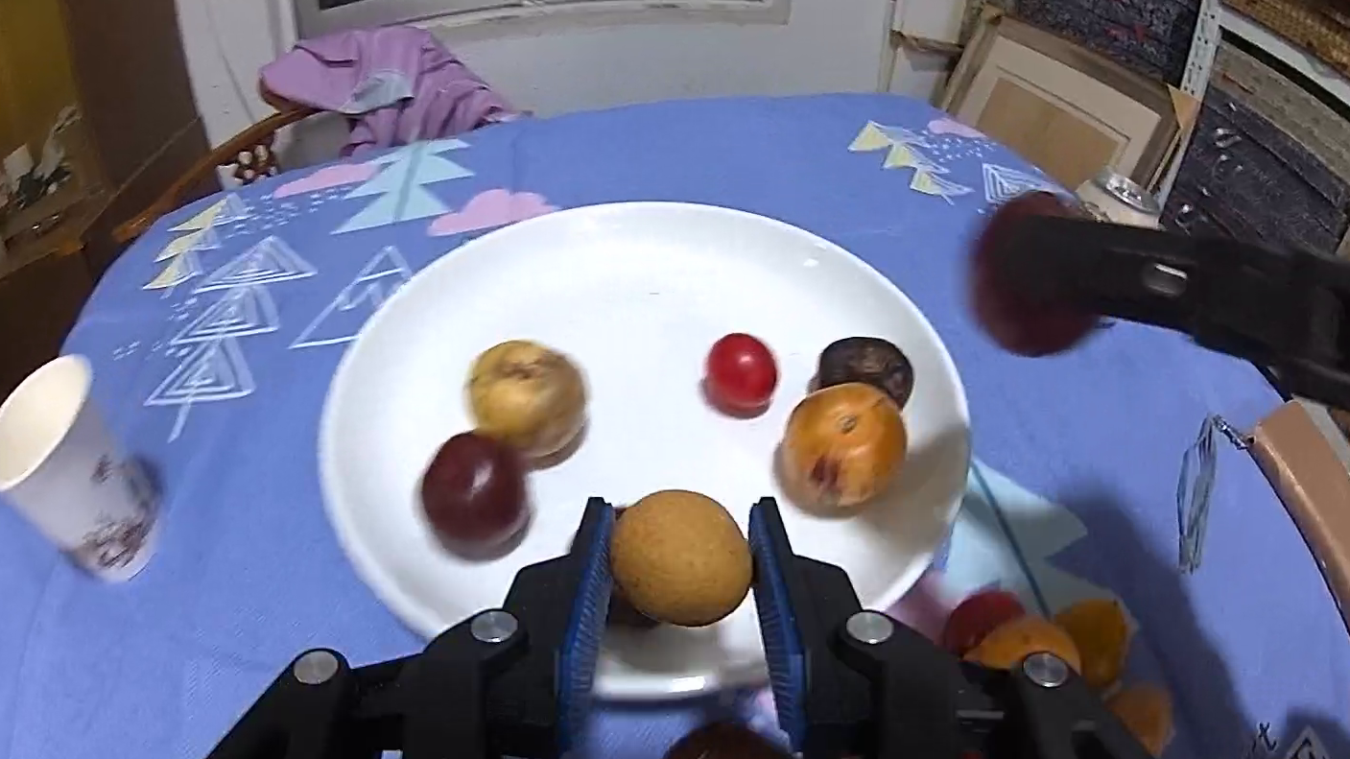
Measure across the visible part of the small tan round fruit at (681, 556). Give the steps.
Physical size: about 2.6 cm
Edges: (674, 625), (688, 490)
Size in pixels = sqrt((688 - 674)^2 + (625 - 490)^2) = 136 px
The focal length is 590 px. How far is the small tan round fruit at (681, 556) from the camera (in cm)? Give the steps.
Depth = focal length * physical size / size in pixels = 590 * 2.6 / 136 = 11.3 cm
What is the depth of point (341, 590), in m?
0.18
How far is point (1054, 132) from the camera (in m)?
1.04
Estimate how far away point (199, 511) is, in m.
0.20
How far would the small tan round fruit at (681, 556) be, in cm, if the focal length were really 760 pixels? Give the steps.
Depth = focal length * physical size / size in pixels = 760 * 2.6 / 136 = 14.5 cm
